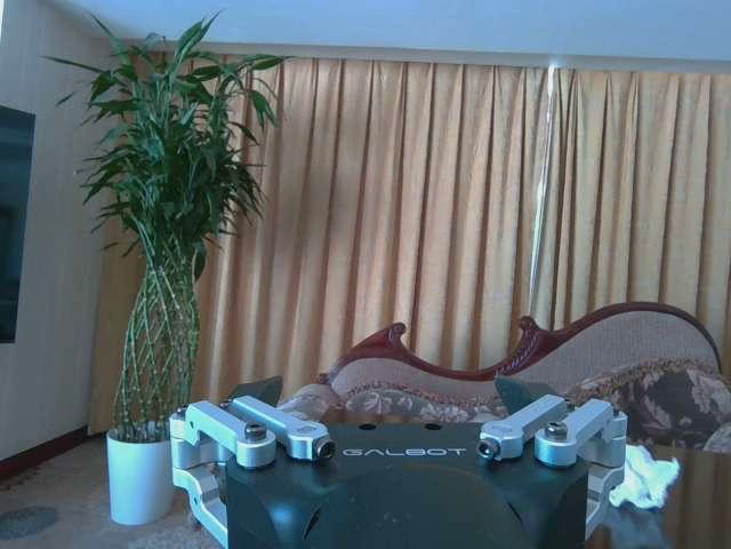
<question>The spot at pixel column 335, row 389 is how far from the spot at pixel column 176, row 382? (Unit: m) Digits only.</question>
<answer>0.73</answer>
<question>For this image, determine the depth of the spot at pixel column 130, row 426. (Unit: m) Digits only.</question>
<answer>1.90</answer>
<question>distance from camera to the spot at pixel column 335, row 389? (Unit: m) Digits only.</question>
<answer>1.93</answer>
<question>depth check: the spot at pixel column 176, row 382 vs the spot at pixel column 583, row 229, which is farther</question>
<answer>spot at pixel column 583, row 229</answer>
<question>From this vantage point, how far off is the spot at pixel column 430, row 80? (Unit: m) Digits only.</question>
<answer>2.56</answer>
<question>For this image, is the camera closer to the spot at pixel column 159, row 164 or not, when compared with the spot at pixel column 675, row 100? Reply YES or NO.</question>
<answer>YES</answer>
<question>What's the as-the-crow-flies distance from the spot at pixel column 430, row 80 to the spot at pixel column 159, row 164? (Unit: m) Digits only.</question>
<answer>1.56</answer>
